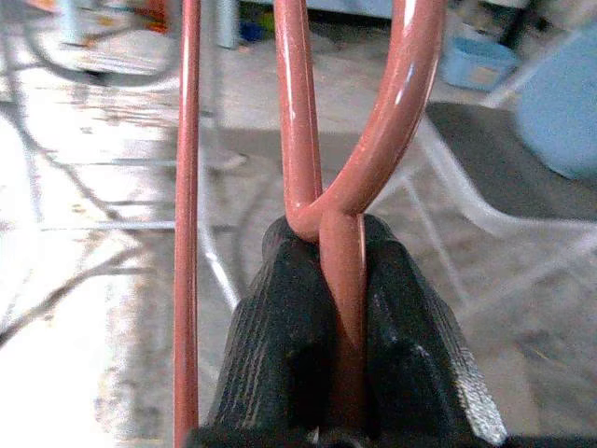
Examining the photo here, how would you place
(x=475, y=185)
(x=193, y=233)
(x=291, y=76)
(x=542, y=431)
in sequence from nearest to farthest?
1. (x=291, y=76)
2. (x=193, y=233)
3. (x=475, y=185)
4. (x=542, y=431)

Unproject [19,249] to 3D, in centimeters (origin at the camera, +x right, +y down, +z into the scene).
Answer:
(-65.1, 7.0, 88.2)

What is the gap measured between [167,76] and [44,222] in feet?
1.278

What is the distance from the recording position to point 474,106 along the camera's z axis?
2.659 ft

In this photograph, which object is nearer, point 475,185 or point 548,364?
point 475,185

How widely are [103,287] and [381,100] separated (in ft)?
3.013

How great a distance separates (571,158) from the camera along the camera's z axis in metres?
0.648

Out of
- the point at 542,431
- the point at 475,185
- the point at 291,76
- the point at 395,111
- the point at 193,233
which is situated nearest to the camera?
the point at 395,111

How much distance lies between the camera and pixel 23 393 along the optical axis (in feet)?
2.255

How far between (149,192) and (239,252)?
0.325 metres

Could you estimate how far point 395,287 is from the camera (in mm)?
65

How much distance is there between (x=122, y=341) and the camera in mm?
771

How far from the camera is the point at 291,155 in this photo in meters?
0.084

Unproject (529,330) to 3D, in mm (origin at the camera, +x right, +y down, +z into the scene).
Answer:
(553, 267, 912)

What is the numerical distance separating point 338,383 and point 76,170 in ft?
3.948

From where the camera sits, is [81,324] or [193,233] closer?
[193,233]

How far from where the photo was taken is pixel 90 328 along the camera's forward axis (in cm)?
78.2

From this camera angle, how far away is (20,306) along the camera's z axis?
2.587ft

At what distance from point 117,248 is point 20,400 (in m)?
0.349

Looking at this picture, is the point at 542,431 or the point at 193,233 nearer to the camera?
the point at 193,233

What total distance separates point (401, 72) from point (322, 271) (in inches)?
1.43

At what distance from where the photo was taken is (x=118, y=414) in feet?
2.240

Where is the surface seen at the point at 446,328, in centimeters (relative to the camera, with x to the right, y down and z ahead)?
(2.4, 1.7, 6.1)
